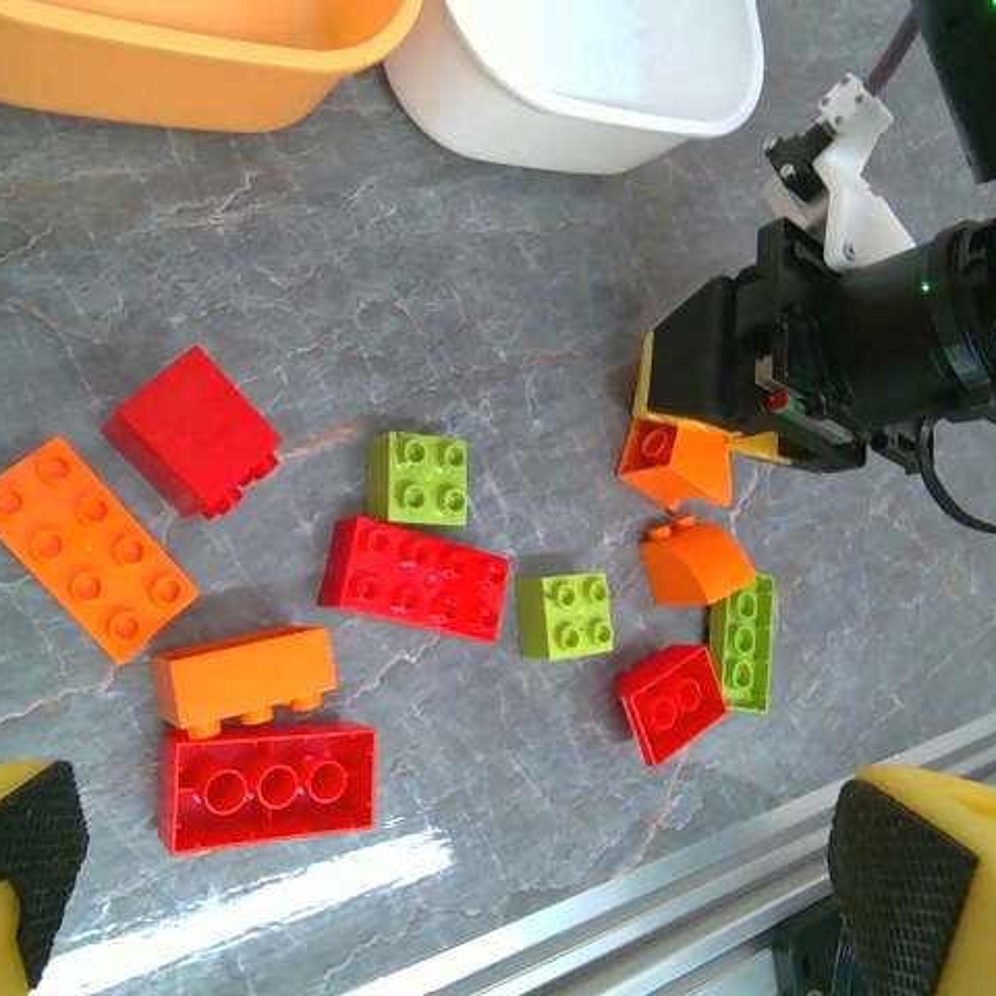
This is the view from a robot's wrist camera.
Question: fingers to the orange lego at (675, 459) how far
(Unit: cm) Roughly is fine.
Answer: 27

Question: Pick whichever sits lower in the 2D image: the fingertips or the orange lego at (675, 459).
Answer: the fingertips

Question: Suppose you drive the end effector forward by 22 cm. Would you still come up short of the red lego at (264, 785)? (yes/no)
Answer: no

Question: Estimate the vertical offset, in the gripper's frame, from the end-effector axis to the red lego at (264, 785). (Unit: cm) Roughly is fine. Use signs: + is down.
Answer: 11

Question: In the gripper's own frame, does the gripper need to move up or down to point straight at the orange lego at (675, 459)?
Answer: down

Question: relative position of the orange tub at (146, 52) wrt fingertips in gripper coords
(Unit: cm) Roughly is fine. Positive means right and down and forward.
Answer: [-8, -9, 18]

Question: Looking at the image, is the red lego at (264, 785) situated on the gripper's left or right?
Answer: left

